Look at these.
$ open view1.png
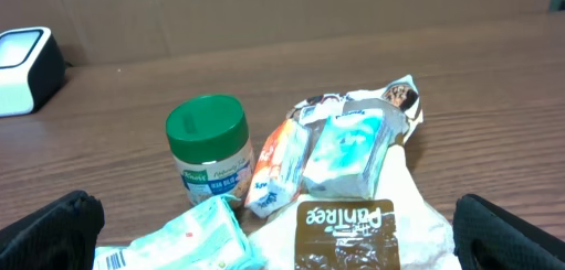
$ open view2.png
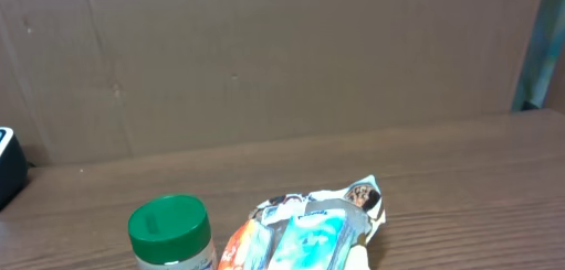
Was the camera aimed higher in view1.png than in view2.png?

no

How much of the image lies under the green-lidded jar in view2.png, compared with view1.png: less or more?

less

